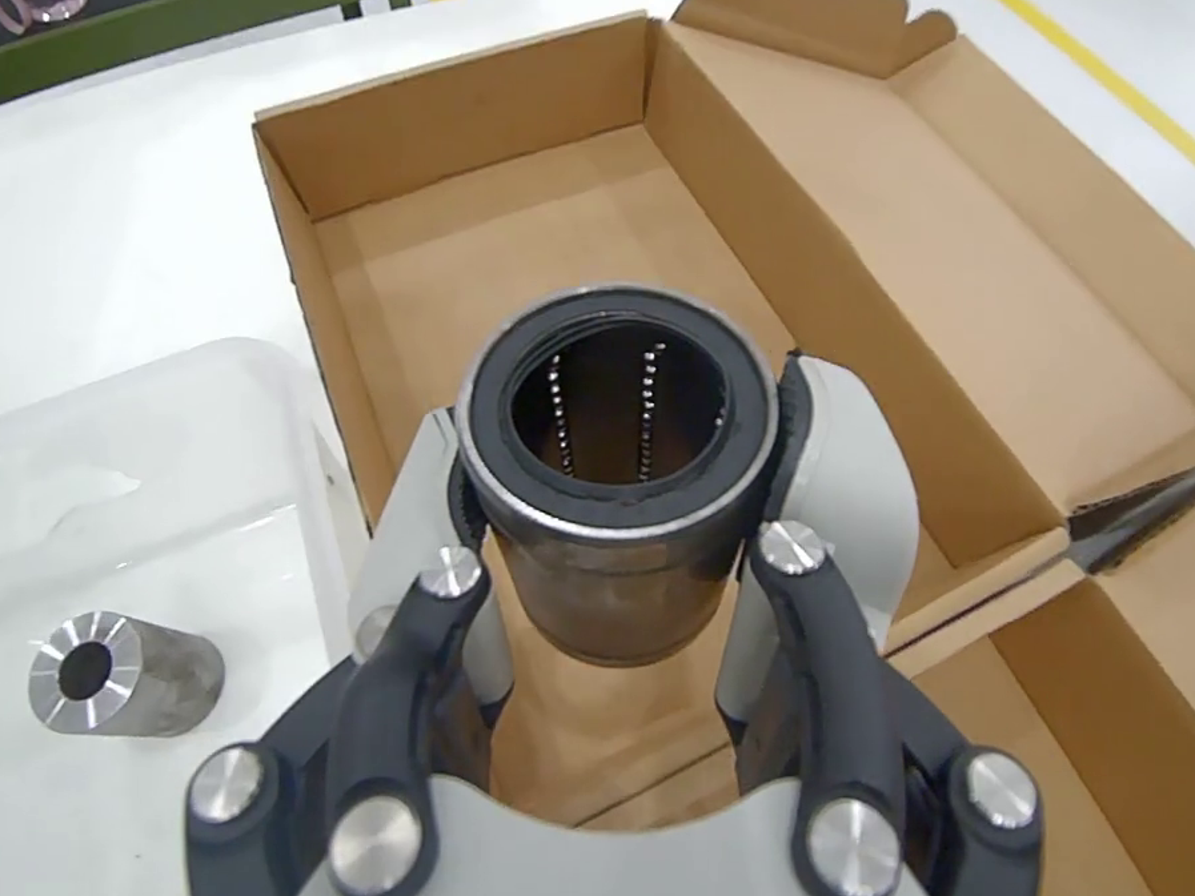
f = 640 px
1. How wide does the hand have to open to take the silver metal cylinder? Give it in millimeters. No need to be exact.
38 millimetres
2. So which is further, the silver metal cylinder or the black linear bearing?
the silver metal cylinder
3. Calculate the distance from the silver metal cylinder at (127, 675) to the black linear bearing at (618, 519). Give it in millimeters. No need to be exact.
198 millimetres
